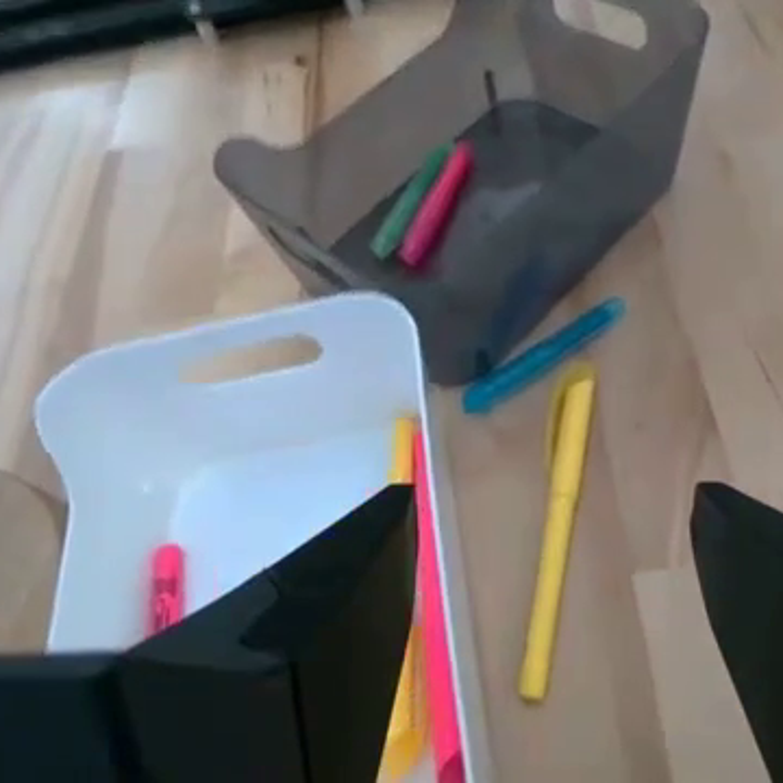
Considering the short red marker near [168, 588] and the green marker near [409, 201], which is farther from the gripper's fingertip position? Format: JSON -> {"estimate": "green marker"}
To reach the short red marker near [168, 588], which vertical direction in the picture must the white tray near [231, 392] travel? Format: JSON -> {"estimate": "down"}
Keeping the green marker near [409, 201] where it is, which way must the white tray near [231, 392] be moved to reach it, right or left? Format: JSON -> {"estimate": "right"}
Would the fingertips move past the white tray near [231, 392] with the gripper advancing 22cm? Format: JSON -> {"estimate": true}
